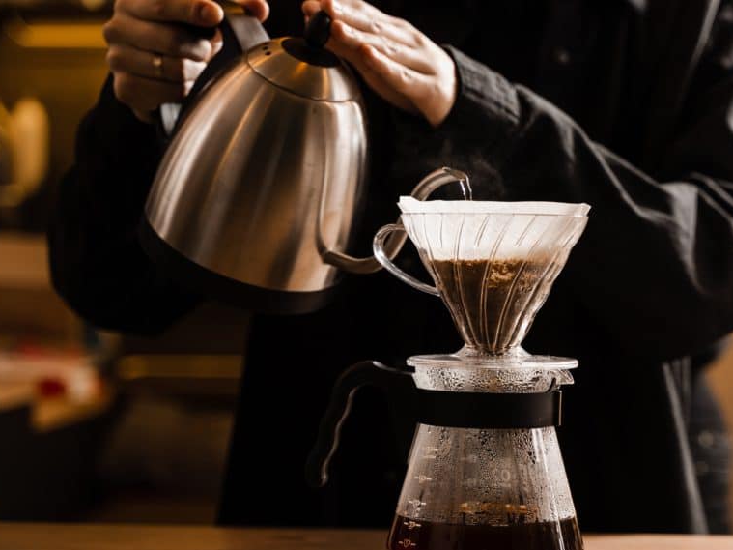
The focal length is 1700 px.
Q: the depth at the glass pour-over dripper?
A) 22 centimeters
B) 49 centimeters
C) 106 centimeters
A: C
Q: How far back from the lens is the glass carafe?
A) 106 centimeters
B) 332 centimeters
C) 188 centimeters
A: A
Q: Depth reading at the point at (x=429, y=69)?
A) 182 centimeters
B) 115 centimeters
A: B
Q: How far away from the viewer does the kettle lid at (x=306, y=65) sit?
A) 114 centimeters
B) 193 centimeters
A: A
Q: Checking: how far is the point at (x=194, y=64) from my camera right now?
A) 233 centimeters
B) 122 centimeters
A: B
